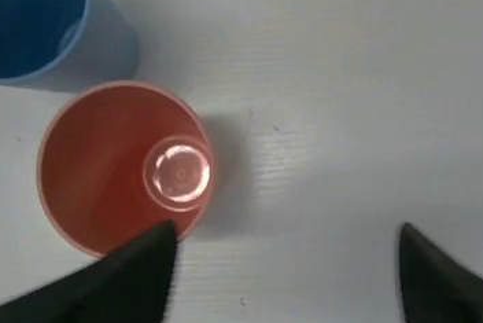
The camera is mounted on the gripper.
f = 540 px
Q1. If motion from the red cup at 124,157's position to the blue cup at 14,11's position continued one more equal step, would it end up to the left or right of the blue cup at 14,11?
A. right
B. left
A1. B.

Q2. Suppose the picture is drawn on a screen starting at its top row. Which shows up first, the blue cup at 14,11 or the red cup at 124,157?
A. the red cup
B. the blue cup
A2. B.

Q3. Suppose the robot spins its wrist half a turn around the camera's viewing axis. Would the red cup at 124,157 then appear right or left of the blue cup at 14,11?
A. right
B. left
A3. B.

